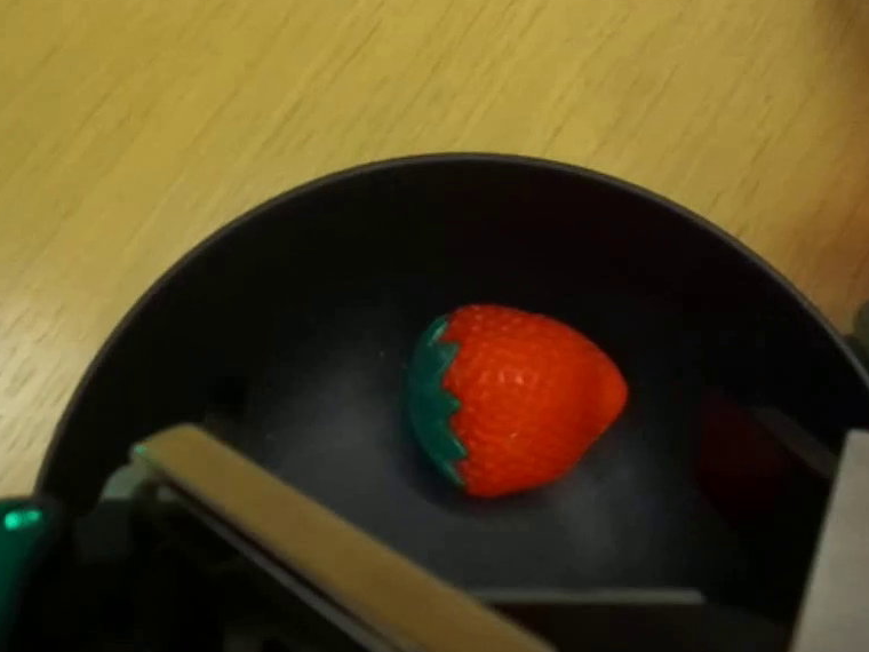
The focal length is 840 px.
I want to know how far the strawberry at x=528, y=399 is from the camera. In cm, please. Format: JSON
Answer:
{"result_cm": 19.0}
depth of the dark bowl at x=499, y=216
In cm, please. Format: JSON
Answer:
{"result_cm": 18.5}
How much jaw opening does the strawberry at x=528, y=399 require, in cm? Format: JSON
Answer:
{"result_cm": 4.7}
